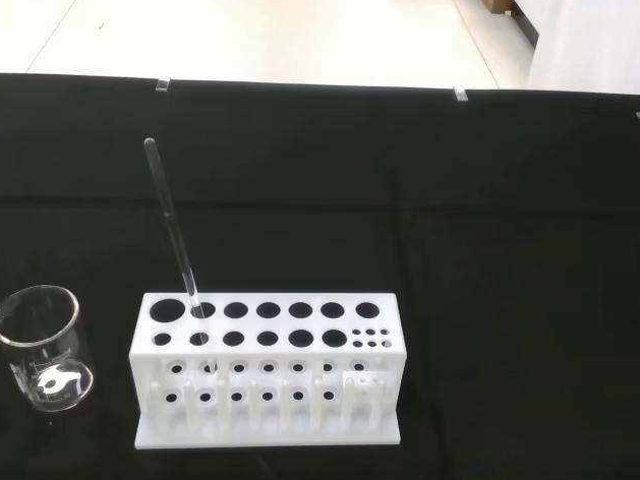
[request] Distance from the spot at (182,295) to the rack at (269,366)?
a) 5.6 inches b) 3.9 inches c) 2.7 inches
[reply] b
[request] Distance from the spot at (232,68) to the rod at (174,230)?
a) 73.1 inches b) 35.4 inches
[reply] a
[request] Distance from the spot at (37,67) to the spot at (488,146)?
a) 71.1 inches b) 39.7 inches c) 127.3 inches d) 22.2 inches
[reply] a
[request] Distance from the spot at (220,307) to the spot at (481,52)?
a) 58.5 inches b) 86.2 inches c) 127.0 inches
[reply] b
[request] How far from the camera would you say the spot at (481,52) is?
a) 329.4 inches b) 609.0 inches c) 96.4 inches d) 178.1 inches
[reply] c
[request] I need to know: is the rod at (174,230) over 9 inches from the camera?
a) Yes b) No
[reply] a
